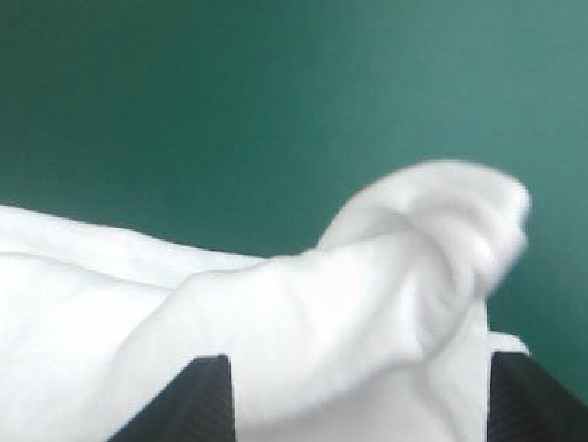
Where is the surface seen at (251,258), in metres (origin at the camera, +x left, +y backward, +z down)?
(0.012, -0.195, 0.010)

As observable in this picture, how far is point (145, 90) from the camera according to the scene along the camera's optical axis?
20.3cm

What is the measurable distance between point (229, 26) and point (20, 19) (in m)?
0.065

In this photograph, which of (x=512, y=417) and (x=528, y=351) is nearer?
(x=512, y=417)

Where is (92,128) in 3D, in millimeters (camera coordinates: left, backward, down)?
(58, -208, -27)

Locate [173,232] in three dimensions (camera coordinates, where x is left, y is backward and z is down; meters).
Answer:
(0.034, -0.202, 0.003)

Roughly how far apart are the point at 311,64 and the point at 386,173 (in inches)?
1.44

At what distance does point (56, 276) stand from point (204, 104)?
61mm

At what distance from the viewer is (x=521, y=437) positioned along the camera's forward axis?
0.098 metres

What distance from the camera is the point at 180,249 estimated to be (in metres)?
0.198

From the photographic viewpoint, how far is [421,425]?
174mm

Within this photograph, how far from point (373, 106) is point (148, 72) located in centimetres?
6.6

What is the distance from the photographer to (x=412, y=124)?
0.184 meters

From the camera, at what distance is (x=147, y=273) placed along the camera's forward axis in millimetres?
199

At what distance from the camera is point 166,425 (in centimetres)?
9.5

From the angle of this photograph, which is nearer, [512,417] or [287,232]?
[512,417]

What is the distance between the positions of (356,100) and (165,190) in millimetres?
61

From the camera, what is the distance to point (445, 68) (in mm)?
181

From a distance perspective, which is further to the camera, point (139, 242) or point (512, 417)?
point (139, 242)

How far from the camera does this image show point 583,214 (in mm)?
173

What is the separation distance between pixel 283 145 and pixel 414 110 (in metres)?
0.037
